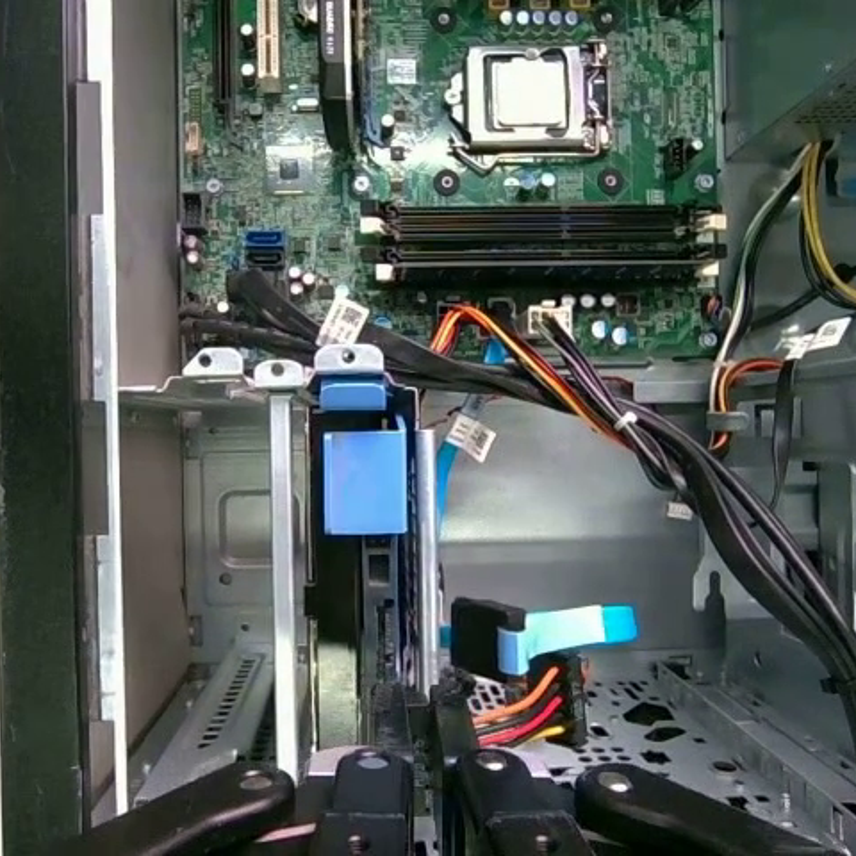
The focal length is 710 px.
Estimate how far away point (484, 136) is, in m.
0.32
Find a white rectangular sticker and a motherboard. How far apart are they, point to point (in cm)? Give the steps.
White rectangular sticker: at (469, 436), depth: about 28.5 cm
Motherboard: at (414, 159), depth: about 31.8 cm
Difference across the image: about 12.7 cm
Depth difference = 31.8 - 28.5 = 3.3 cm
Distance = sqrt(difference across the image^2 + depth difference^2) = sqrt(12.7^2 + 3.3^2) = 13.1 cm
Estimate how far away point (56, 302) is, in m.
0.16
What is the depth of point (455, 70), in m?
0.32
